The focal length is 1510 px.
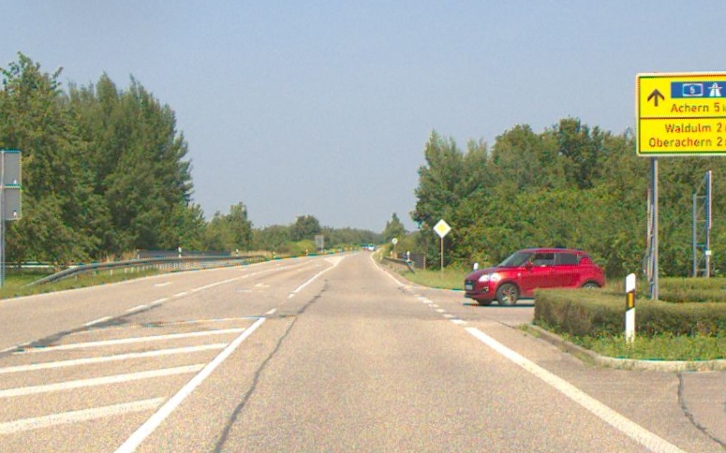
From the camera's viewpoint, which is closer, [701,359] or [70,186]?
[701,359]

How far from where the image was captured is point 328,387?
16.7 m

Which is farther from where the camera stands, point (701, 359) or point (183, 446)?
point (701, 359)

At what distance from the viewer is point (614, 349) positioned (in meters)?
20.6

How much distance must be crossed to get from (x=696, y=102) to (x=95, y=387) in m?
12.7

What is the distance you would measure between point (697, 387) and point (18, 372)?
805cm

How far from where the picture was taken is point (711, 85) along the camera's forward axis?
25.3m

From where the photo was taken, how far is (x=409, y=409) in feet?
47.4

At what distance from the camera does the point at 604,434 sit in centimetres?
1255

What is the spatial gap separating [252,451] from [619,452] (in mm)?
2788

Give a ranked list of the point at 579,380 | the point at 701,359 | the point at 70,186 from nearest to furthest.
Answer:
the point at 579,380 → the point at 701,359 → the point at 70,186

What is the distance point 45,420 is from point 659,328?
1096 centimetres

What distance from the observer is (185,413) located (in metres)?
13.9

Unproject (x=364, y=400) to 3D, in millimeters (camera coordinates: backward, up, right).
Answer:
(-15171, -1664, 14)

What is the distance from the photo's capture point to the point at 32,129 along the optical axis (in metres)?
70.9

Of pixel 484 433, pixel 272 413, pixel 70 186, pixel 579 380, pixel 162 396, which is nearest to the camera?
pixel 484 433

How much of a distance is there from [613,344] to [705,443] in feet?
29.9

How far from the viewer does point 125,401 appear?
14.8 meters

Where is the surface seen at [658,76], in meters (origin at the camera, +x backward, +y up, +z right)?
(-25.45, 2.40, 4.96)

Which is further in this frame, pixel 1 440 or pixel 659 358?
pixel 659 358

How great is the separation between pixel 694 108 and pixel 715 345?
20.5 ft

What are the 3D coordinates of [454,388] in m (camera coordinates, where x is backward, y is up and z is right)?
(-16.37, -1.68, 0.99)

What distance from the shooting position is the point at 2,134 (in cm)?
6881
